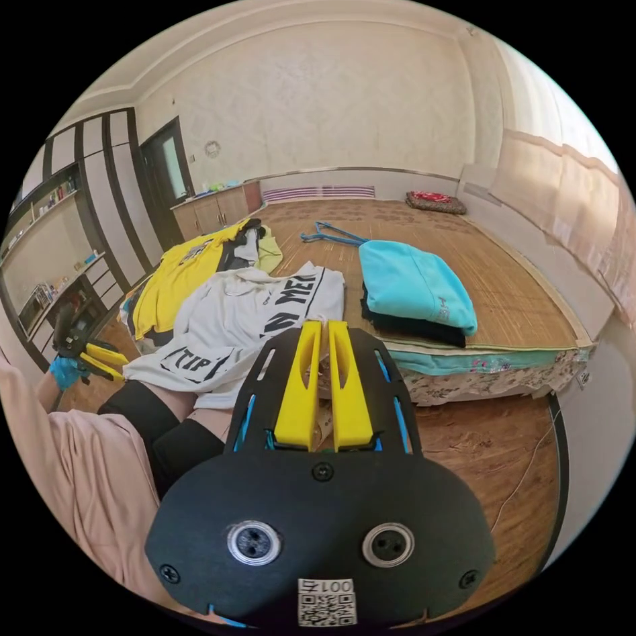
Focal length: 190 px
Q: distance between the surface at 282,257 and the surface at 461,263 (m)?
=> That's roughly 0.850m.
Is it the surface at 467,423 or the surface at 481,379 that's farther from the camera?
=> Looks like the surface at 467,423.
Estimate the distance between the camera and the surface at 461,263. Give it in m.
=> Close to 0.726m.
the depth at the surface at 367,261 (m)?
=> Estimated at 0.495m.
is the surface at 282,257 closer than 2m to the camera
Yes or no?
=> yes
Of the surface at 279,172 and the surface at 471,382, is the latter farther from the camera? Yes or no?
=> no
